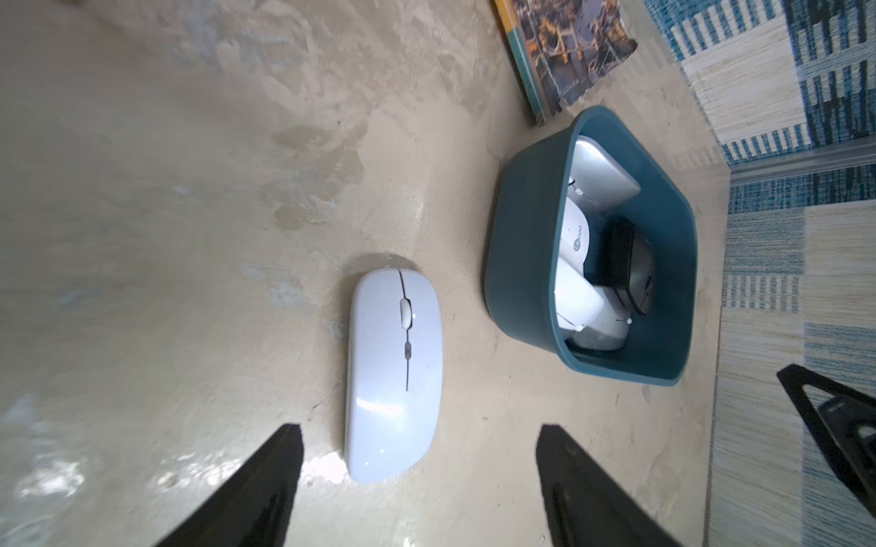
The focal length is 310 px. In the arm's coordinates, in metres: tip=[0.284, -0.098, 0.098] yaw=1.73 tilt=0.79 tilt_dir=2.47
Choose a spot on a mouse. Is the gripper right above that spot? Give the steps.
Mouse: pixel (397, 343)
Where the gripper would land: (330, 372)
Error right in the picture ≈ 0.026 m
Error up in the picture ≈ 0.015 m
Picture right, in the arm's axes = (cos(yaw), sin(yaw)) = (cos(1.73), sin(1.73)) = (-0.159, 0.987)
Picture up, in the arm's axes = (-sin(yaw), cos(yaw)) = (-0.987, -0.159)
Move = error right * picture right + error up * picture up = 0.026 * (-0.159, 0.987) + 0.015 * (-0.987, -0.159) = (-0.019, 0.023) m
New position = tip + move = (0.284, -0.098) + (-0.019, 0.023) = (0.265, -0.075) m
Distance to move = sqrt((-0.019)^2 + 0.023^2) = 0.030 m
Lined up (within 0.02 m)? 0.030 >= 0.02, so no
